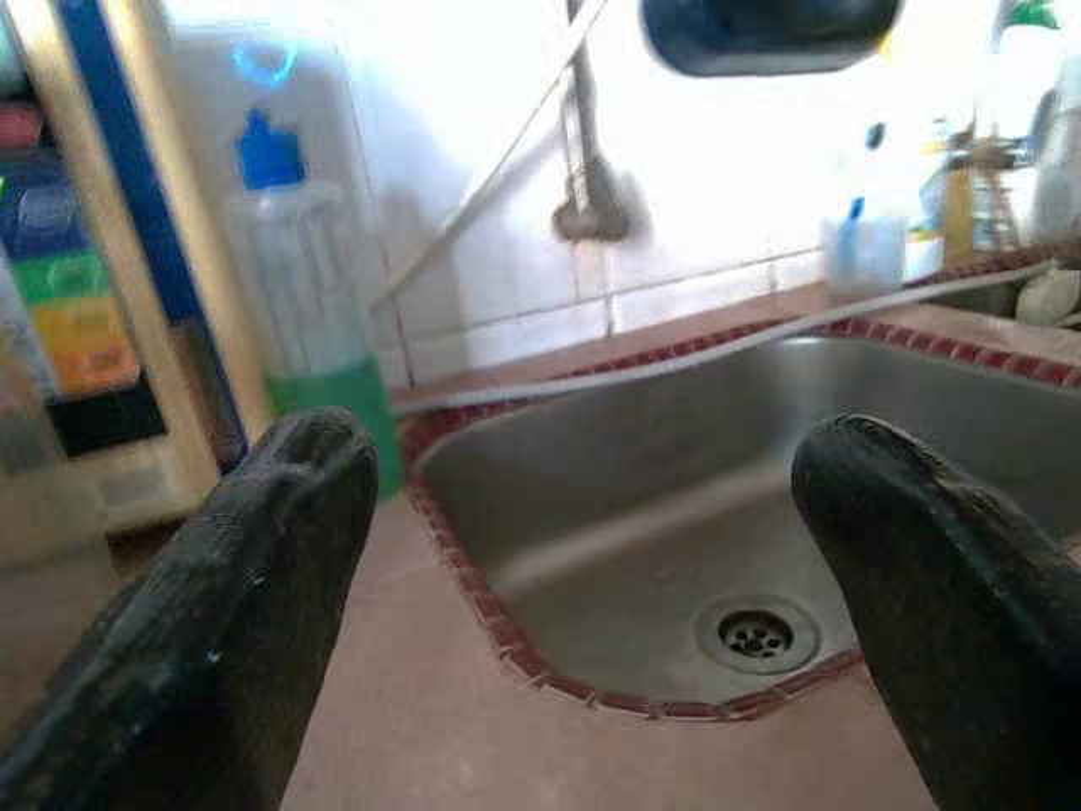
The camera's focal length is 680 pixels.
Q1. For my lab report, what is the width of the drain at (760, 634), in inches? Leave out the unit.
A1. 3.3

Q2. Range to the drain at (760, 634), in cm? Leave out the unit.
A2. 48.6

